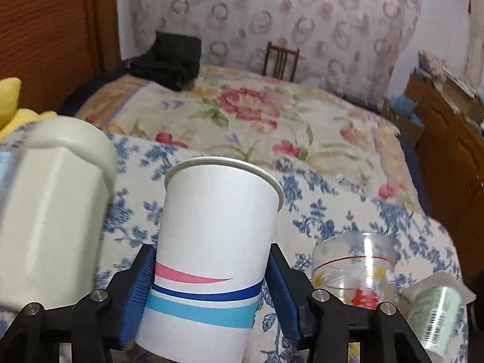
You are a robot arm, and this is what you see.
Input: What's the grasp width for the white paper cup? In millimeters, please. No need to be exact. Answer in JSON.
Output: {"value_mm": 47}
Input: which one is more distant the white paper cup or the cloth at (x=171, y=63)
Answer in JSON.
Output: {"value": "cloth"}
